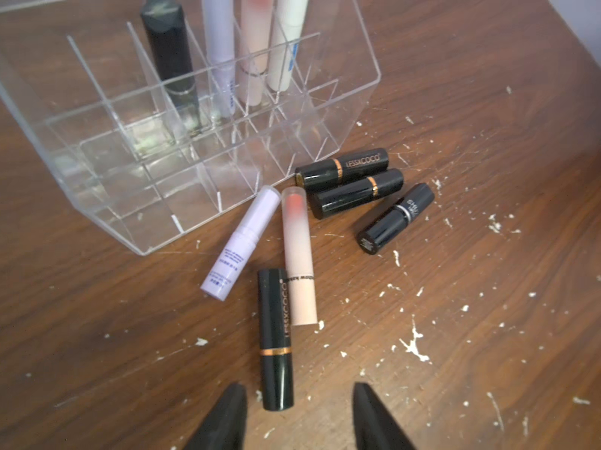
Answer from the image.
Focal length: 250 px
Operator: Taking the camera as the origin, where is the black lipstick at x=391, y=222? Express it as x, y, z in mm along x right, y down, z forward.
Robot: (76, -16, 199)
